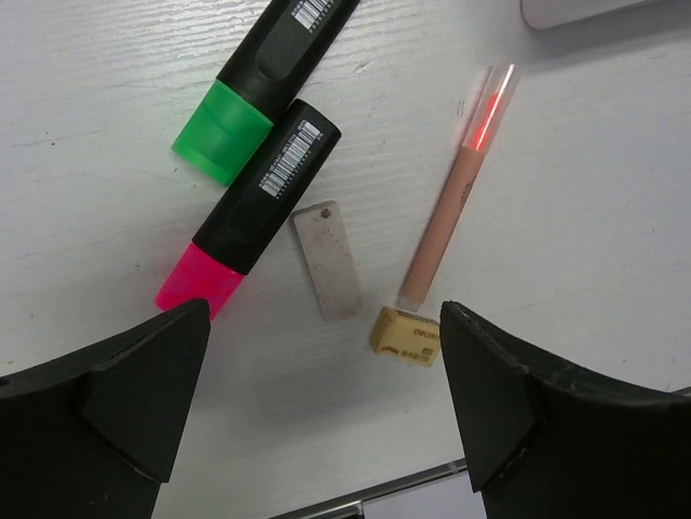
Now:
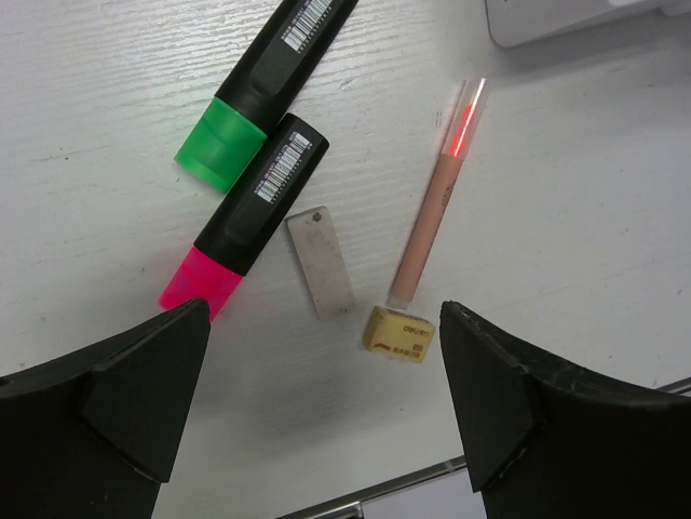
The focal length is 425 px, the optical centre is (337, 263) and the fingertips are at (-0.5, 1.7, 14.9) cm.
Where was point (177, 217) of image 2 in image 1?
[175, 210]
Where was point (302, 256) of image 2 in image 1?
[309, 255]
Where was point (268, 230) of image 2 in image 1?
[272, 227]
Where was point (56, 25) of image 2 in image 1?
out of view
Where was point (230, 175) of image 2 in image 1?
[232, 166]
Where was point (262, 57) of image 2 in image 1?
[270, 35]
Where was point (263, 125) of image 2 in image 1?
[269, 112]
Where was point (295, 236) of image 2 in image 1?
[301, 233]
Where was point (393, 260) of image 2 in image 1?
[405, 259]
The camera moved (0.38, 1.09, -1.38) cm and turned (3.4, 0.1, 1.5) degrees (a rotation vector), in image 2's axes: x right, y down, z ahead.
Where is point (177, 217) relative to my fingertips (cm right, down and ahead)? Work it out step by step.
Same point in image 1: (175, 210)
Lens distortion: small
Corrected for the turn = (175, 210) rotated by (-3.4, -0.1, -1.5) degrees = (174, 240)
Disparity in y = 240 - 217 = 23 px
Pixels from centre = 240 - 263 = -23 px
Depth = (focal length * move down - pixels from centre * move ahead) / disparity = (425 * 1.09 - (-23) * (-1.38)) / 23 = (463.25 - 31.74) / 23 = 431.51 / 23 = 18.8 cm
Right of the camera = (x - centre x) * depth / focal length = (177 - 337) * 18.8 / 425 = -7.1 cm
Down from the camera = (y - centre y) * depth / focal length = (217 - 263) * 18.8 / 425 = -2.0 cm
Offset = (right, down, depth) - fingertips = (-7.1, -2.0, 18.8) - (-0.5, 1.7, 14.9) = (-6.6, -3.7, 3.9) cm
Would closing now pinch that exact spot? no
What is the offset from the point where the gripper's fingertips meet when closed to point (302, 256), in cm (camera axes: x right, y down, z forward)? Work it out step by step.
Same point in image 1: (309, 255)
Lens distortion: small
Corrected for the turn = (309, 255) rotated by (-3.4, -0.1, -1.5) degrees = (308, 281)
Disparity in y = 281 - 256 = 25 px
Pixels from centre = 281 - 263 = 18 px
Depth = (focal length * move down - pixels from centre * move ahead) / disparity = (425 * 1.09 - 18 * (-1.38)) / 25 = (463.25 - (-24.84)) / 25 = 488.09 / 25 = 19.5 cm
Right of the camera = (x - centre x) * depth / focal length = (302 - 337) * 19.5 / 425 = -1.6 cm
Down from the camera = (y - centre y) * depth / focal length = (256 - 263) * 19.5 / 425 = -0.3 cm
Offset = (right, down, depth) - fingertips = (-1.6, -0.3, 19.5) - (-0.5, 1.7, 14.9) = (-1.1, -2.0, 4.6) cm
Would closing now pinch that exact spot? no
